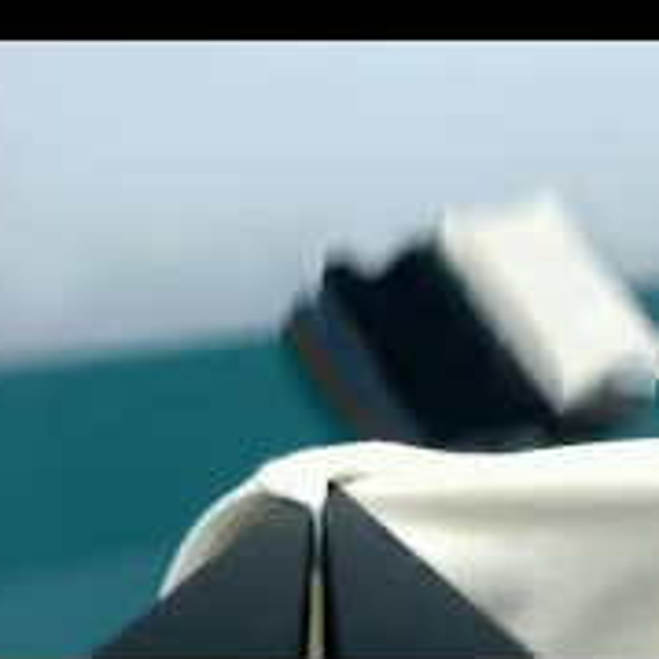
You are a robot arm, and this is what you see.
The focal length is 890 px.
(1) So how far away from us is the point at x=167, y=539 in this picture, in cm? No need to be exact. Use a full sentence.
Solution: The distance from the camera to the point at x=167, y=539 is 86 cm.
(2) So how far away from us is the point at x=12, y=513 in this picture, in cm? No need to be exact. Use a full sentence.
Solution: The distance from the camera to the point at x=12, y=513 is 86 cm.
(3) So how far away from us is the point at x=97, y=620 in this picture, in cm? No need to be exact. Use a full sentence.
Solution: The distance from the camera to the point at x=97, y=620 is 77 cm.
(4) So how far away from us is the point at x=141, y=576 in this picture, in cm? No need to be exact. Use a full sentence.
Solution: The distance from the camera to the point at x=141, y=576 is 82 cm.
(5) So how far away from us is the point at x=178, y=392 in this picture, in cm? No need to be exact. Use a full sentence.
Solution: The distance from the camera to the point at x=178, y=392 is 104 cm.
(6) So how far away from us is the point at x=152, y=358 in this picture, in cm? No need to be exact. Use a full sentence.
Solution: The distance from the camera to the point at x=152, y=358 is 108 cm.
